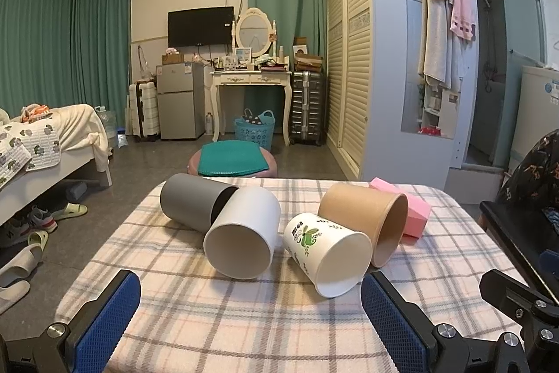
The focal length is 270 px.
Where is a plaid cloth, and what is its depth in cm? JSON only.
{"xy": [207, 341], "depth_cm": 20.8}
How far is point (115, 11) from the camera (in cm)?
247.1
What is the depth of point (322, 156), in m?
2.266
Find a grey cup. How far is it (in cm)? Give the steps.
Pixel: (189, 199)
Edge pixels: (183, 223), (205, 178)
Span in the image = sqrt((205 - 183)^2 + (223 - 178)^2) = 50 px
Physical span ≈ 6.5 cm
Depth = focal length * physical span / span in the image = 270 * 6.5 / 50 = 35.1 cm
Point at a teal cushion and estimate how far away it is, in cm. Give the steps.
Pixel: (231, 158)
Edge pixels: (200, 159), (264, 157)
Span in the image = sqrt((264 - 200)^2 + (159 - 157)^2) = 64 px
Physical span ≈ 18.3 cm
Depth = focal length * physical span / span in the image = 270 * 18.3 / 64 = 77.2 cm
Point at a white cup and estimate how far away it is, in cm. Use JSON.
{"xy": [334, 255], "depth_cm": 23.2}
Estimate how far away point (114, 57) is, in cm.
275.1
